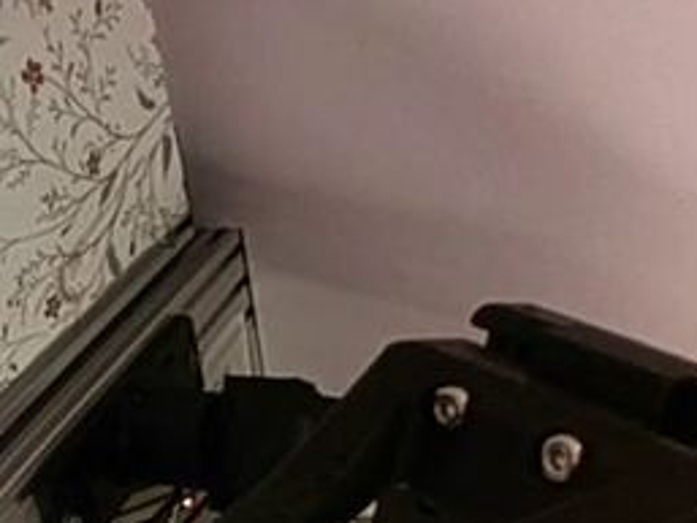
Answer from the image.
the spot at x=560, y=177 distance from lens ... 63.6 centimetres.
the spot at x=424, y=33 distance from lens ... 61.5 centimetres.
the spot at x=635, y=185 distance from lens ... 62.4 centimetres.
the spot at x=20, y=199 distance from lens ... 46.4 centimetres.
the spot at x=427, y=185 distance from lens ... 66.6 centimetres.
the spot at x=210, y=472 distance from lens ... 53.3 centimetres.
